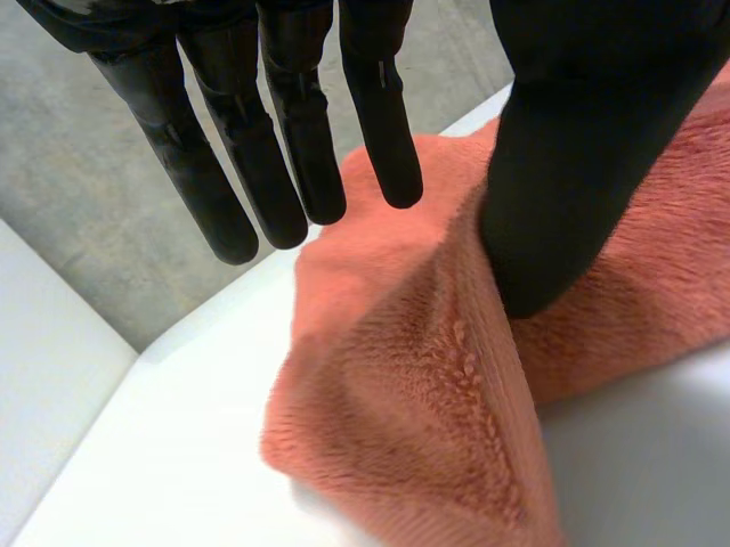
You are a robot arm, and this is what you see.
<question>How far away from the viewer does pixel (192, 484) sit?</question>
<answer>23.2 centimeters</answer>
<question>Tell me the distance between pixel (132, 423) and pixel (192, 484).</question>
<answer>16.5 centimeters</answer>
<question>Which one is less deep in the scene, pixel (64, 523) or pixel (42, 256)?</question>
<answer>pixel (64, 523)</answer>
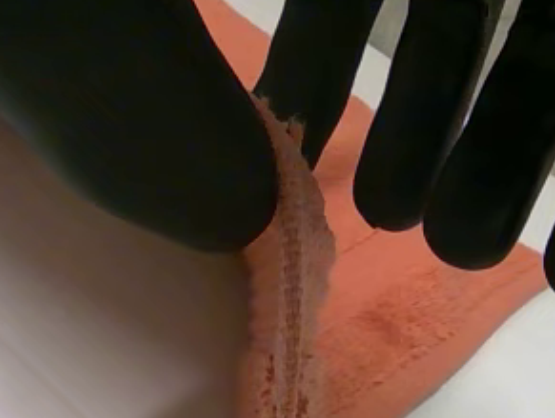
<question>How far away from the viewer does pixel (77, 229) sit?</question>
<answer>26.8 centimeters</answer>
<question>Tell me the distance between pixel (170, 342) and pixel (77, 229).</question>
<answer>5.5 centimeters</answer>
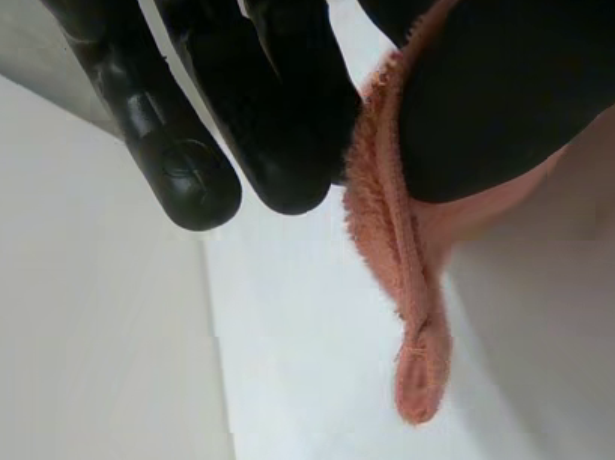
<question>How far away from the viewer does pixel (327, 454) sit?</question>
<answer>35.6 centimeters</answer>
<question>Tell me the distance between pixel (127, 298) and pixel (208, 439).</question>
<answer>14.2 centimeters</answer>
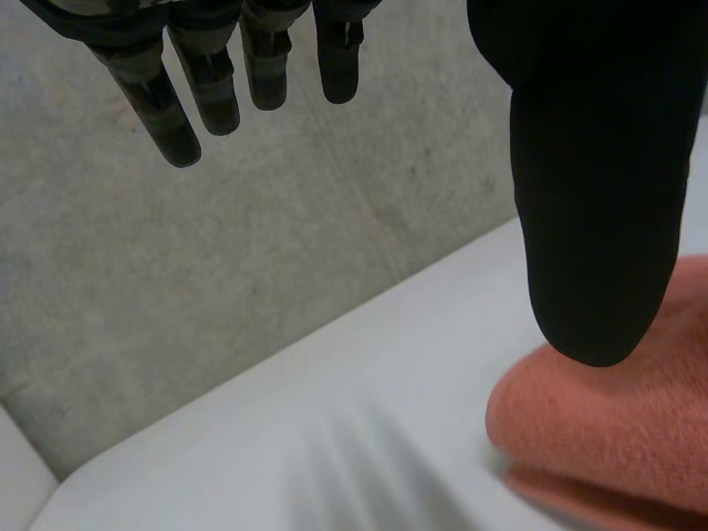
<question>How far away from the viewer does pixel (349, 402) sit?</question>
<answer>43.7 centimeters</answer>
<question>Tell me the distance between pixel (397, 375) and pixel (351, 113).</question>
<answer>42.5 centimeters</answer>
